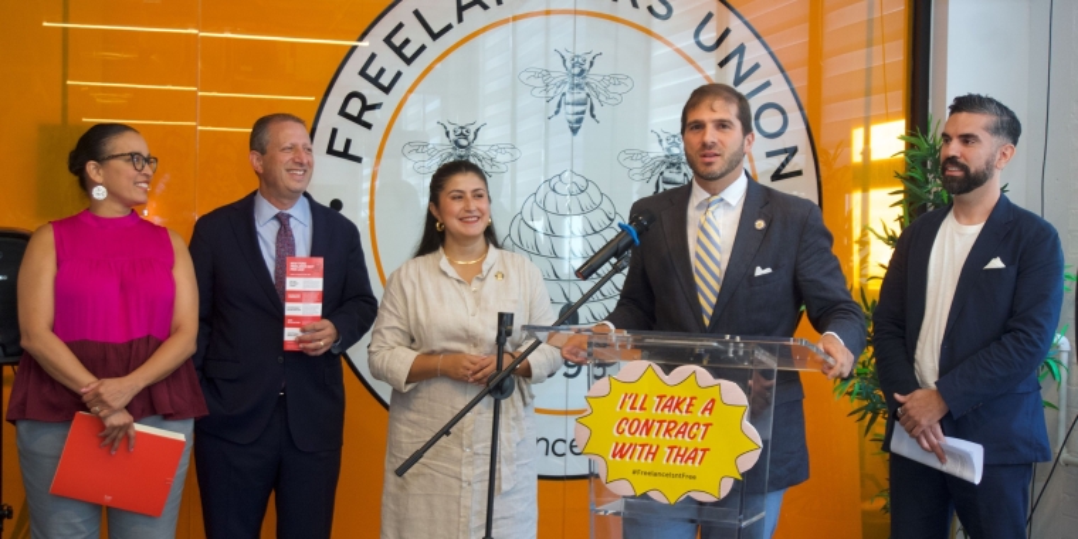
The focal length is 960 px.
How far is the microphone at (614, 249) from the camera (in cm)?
237.3
